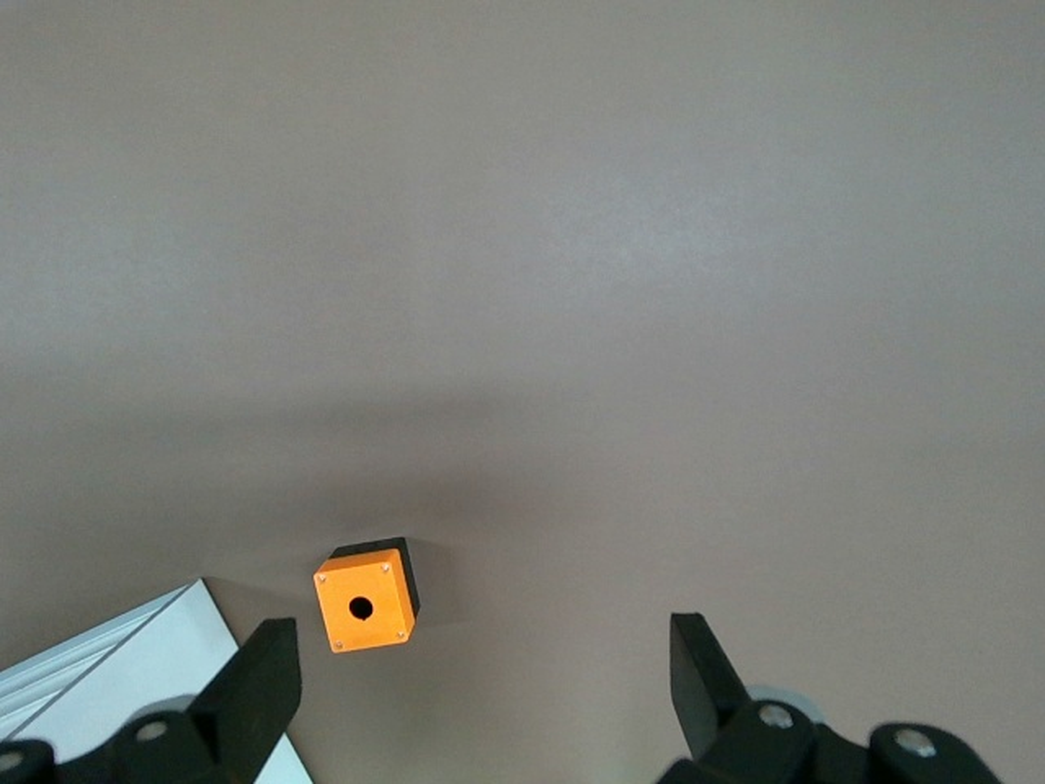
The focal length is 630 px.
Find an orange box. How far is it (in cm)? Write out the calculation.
Position in the image: (364, 583)
Edge pixels: (320, 605), (415, 586)
Size in pixels = √((415 − 320)² + (605 − 586)²) = 97 px
Real size ≈ 8.6 cm
Depth = focal length × real size ÷ size in pixels = 630 × 8.6 ÷ 97 = 55.9 cm
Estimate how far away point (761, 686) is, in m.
0.632
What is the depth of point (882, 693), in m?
0.629
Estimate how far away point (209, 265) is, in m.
0.587
